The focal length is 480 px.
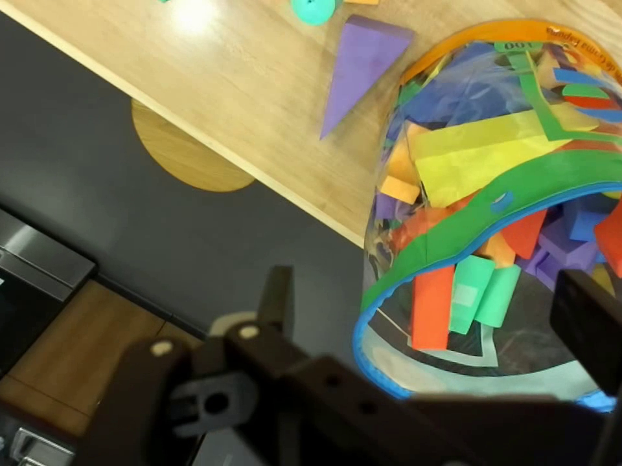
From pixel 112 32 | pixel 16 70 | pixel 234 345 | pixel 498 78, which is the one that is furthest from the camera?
pixel 16 70

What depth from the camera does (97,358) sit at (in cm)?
256.1

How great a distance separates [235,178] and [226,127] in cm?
48.8

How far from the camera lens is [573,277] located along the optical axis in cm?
14.5

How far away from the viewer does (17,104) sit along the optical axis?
215.6 centimetres

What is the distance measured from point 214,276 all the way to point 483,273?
85.96 inches

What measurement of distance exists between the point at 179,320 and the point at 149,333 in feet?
0.63

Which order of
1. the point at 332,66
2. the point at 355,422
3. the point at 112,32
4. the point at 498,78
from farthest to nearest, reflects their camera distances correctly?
the point at 112,32 → the point at 332,66 → the point at 498,78 → the point at 355,422

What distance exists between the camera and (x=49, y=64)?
197.2cm

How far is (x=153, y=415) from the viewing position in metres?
0.09

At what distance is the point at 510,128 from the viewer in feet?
1.23

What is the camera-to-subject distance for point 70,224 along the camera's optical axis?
2602 mm

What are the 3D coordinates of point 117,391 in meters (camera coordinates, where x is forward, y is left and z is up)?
(0.094, 0.037, -0.031)

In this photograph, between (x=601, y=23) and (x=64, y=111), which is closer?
(x=601, y=23)

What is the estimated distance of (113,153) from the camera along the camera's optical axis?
2186mm

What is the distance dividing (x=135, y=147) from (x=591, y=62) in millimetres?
1982

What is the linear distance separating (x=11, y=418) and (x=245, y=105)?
2.28 meters

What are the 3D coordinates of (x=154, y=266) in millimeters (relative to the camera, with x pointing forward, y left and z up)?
(2635, 846, -185)

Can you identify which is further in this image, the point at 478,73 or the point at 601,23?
the point at 601,23

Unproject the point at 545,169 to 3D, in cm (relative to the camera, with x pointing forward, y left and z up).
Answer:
(31.1, -15.8, 4.3)

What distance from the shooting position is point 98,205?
8.005ft

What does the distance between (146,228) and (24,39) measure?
94.6cm

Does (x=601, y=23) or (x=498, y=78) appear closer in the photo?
(x=498, y=78)
